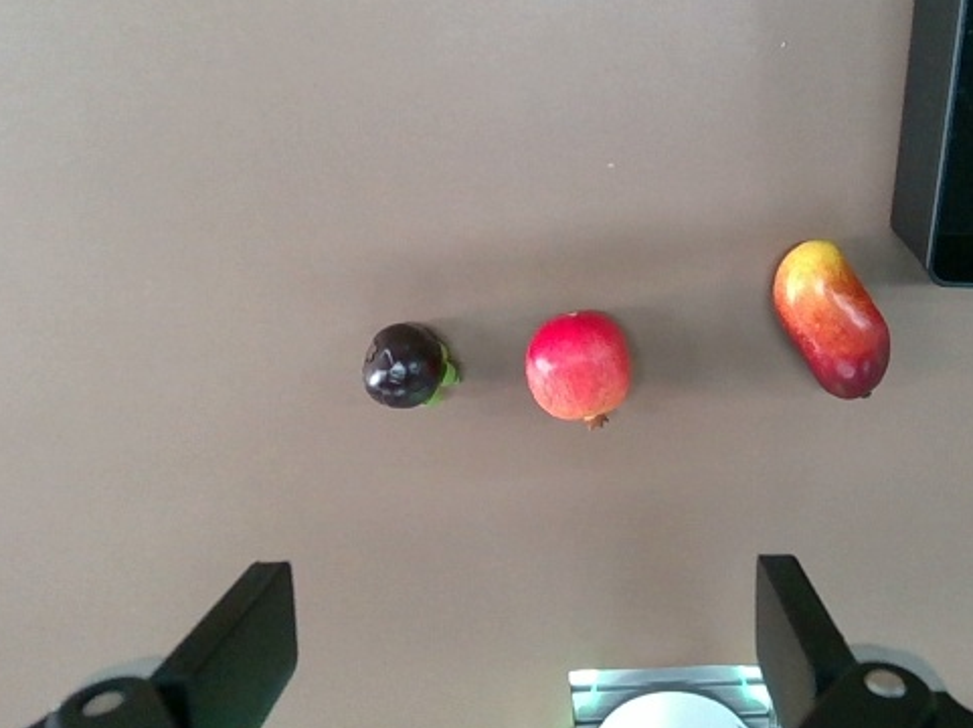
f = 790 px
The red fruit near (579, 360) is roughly 74 mm across.
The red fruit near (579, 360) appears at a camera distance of 544 mm.
